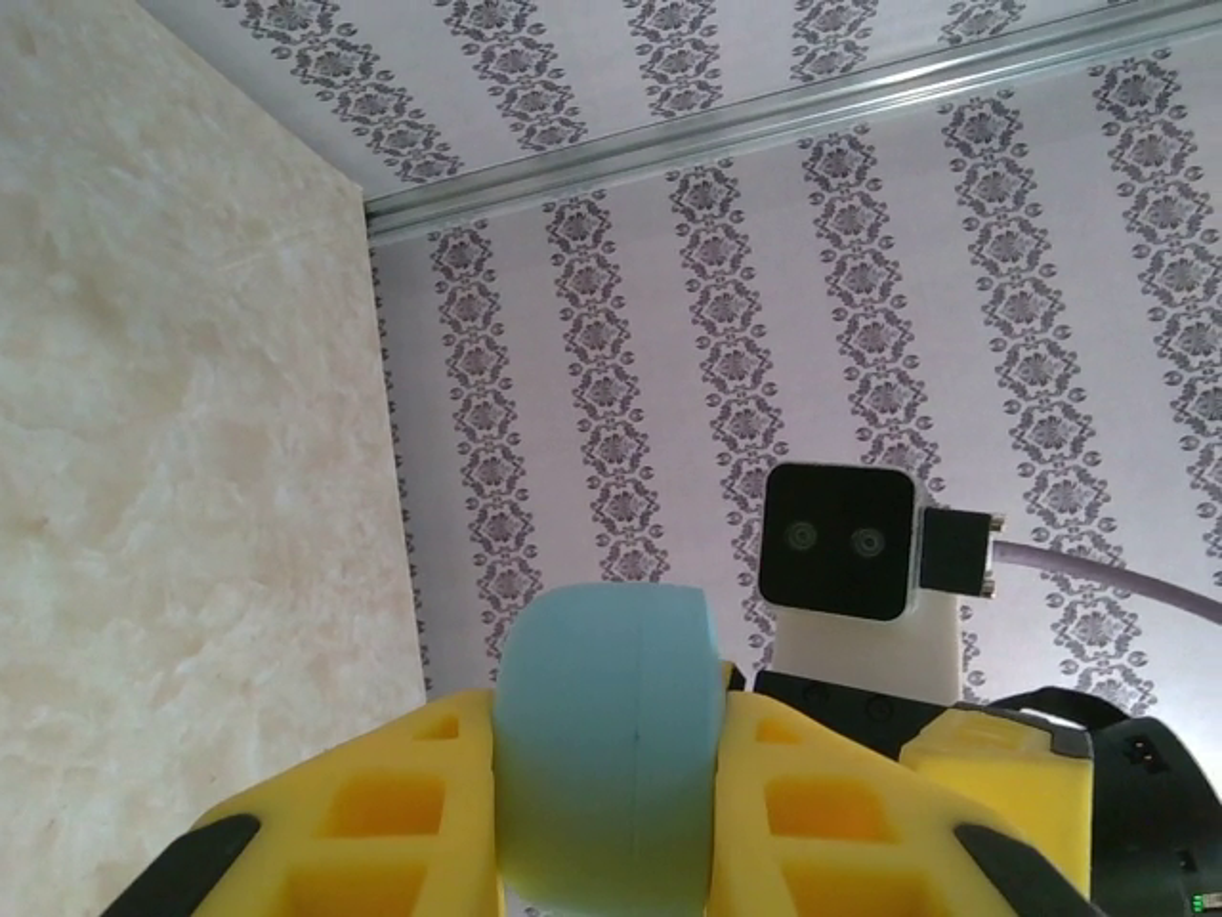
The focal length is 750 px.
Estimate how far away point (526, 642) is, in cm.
8.4
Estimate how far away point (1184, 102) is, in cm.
67.8
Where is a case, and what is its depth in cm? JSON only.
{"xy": [611, 747], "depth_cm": 7.6}
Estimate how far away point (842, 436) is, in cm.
72.1
